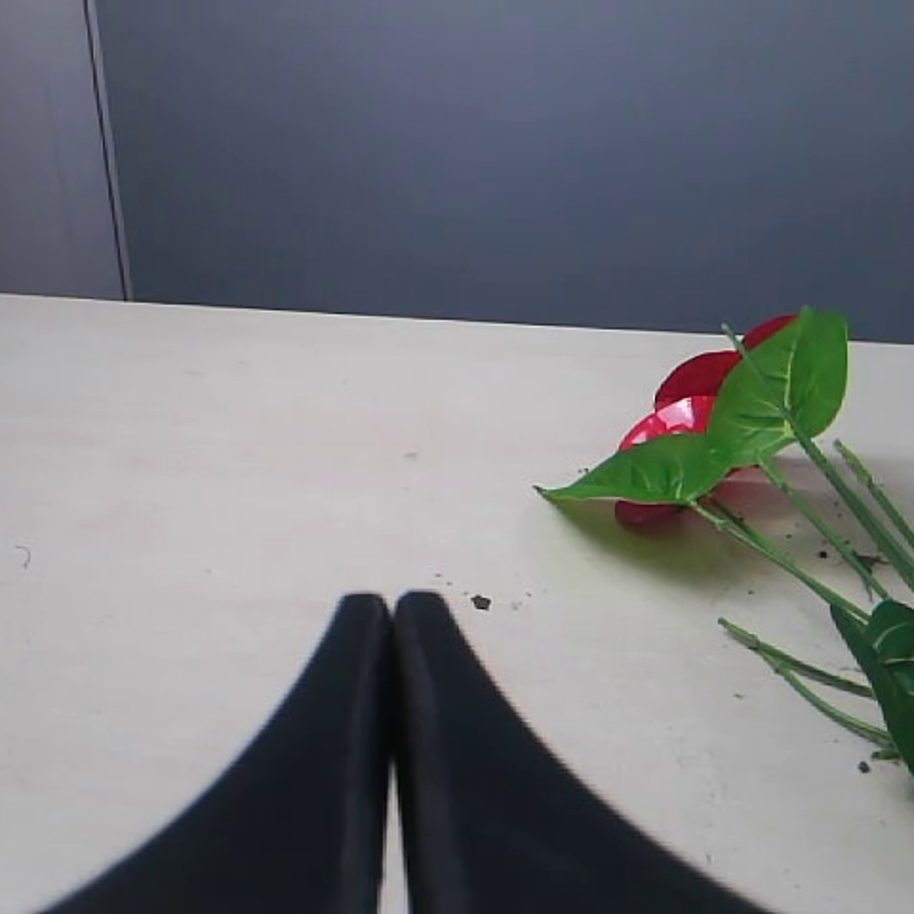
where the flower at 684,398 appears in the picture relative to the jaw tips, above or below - above
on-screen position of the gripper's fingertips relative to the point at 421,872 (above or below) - above
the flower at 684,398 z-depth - 489 millimeters
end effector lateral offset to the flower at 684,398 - 157 millimeters right
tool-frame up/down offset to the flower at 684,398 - 92 millimeters down
